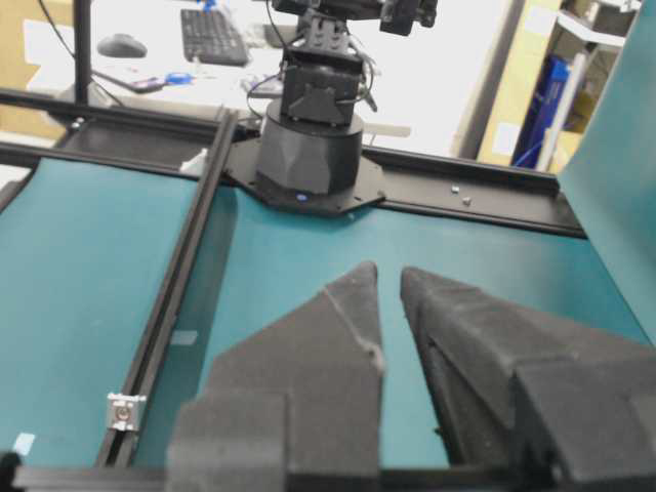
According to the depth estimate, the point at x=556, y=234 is 87 cm from the camera.
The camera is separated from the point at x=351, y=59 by 73 cm.
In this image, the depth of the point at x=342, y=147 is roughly 79 cm.
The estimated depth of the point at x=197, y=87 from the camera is 119 cm.
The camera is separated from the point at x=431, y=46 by 211 cm.
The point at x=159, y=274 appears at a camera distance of 65 cm.
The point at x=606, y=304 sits 74 cm from the camera.
